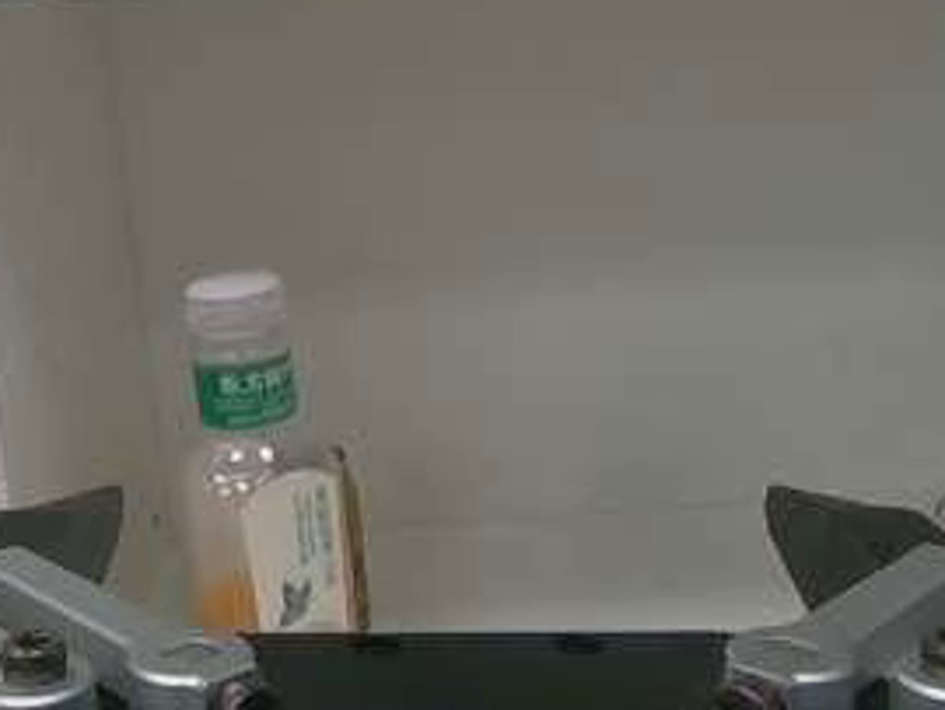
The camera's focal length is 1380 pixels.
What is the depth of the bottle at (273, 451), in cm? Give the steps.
Physical size ≈ 6.1 cm
Opposite edges: (191, 455), (335, 449)
Size in the image = √((335 − 191)² + (455 − 449)²) = 144 px
Distance from the camera = focal length × physical size ÷ size in the image = 1380 × 6.1 ÷ 144 = 58.5 cm
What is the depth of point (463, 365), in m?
0.780
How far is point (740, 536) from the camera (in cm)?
74.5
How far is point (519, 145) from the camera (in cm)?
75.3
